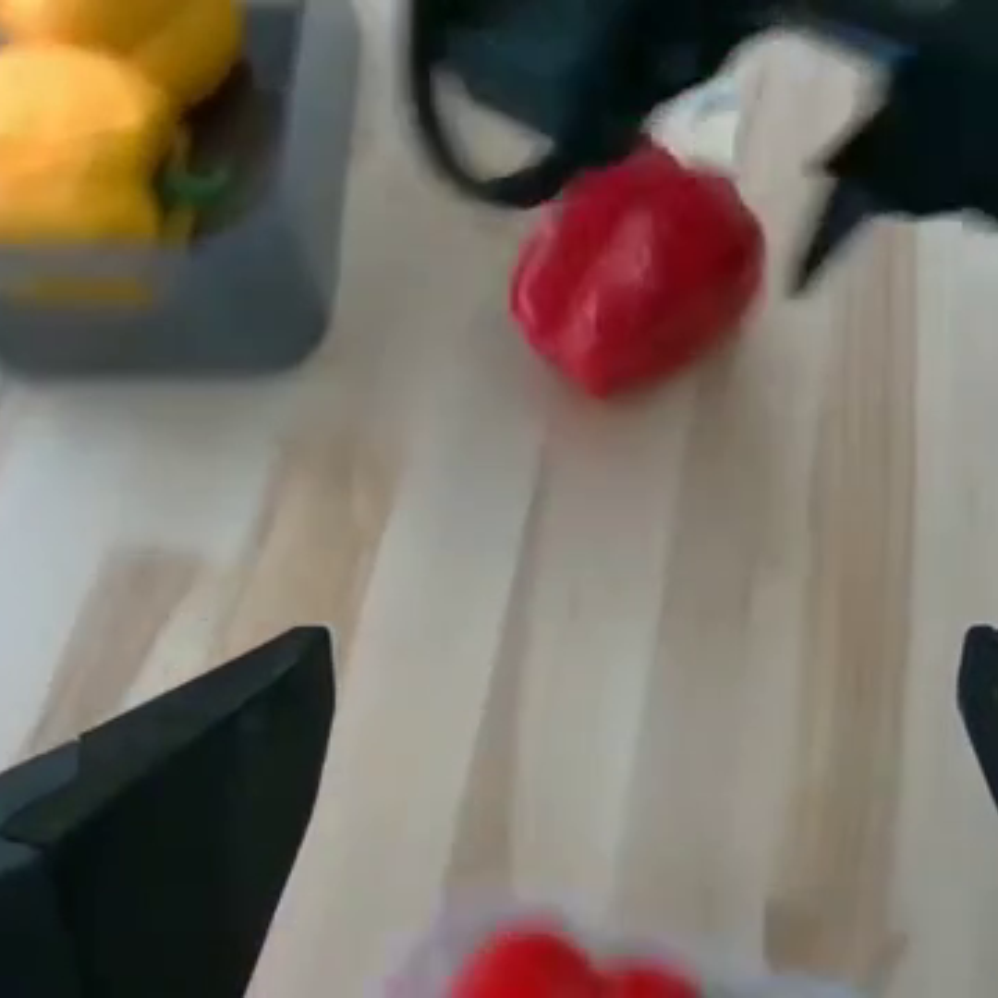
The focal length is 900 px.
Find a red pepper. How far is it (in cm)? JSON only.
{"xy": [647, 248], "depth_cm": 26.8}
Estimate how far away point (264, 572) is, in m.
0.29
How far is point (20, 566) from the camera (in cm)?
28.6
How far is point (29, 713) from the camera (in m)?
0.27
